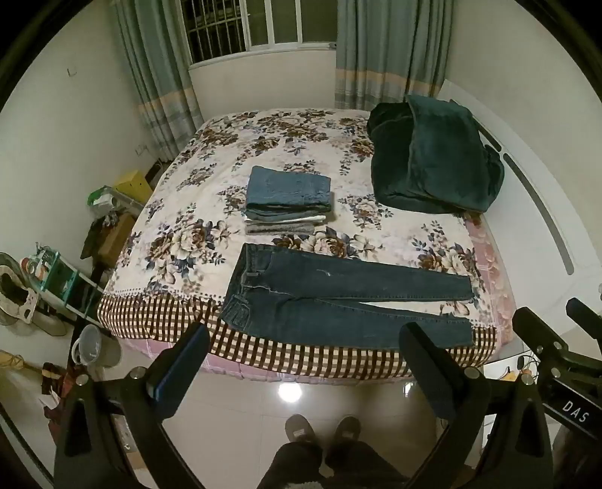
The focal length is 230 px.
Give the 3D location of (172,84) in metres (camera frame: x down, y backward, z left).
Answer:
(-1.571, -1.436, 1.253)

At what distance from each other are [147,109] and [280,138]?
163.4 centimetres

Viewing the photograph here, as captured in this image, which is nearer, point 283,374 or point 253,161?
point 283,374

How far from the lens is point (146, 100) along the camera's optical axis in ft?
4.92

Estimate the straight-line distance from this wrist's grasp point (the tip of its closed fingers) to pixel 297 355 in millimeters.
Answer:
652

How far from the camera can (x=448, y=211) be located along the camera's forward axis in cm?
103.9

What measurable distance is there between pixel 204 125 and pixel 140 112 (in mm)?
918

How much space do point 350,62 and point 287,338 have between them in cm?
202.6

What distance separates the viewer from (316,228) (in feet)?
3.25

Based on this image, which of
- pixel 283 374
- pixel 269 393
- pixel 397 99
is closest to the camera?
pixel 283 374

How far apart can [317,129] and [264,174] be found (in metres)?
0.79

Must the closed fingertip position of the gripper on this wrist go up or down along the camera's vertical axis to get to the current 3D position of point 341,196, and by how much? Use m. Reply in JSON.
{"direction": "up", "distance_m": 0.306}

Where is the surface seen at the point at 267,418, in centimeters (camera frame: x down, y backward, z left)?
(87.0, -95.6, 20.7)

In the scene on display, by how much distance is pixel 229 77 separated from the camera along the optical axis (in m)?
1.58

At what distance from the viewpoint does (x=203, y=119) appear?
1931mm

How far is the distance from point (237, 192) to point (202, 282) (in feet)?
1.69

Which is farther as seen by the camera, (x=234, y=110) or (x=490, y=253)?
(x=234, y=110)

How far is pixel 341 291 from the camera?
82.4 centimetres

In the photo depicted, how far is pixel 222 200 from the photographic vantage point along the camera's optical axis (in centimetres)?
108.7

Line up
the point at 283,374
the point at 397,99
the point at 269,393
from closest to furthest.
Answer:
the point at 283,374 → the point at 269,393 → the point at 397,99

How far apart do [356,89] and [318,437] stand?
254.0 centimetres

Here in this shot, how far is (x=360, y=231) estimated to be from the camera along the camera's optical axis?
0.98 m

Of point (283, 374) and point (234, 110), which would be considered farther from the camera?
point (234, 110)

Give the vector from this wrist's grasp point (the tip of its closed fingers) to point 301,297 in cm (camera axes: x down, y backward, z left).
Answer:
(12.6, -67.6, 2.0)

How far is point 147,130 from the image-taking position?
1.83 m

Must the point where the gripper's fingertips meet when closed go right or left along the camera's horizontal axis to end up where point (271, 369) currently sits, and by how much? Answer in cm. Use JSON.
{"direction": "left", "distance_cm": 11.7}

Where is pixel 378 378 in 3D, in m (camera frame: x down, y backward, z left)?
(0.446, -0.695, -0.252)
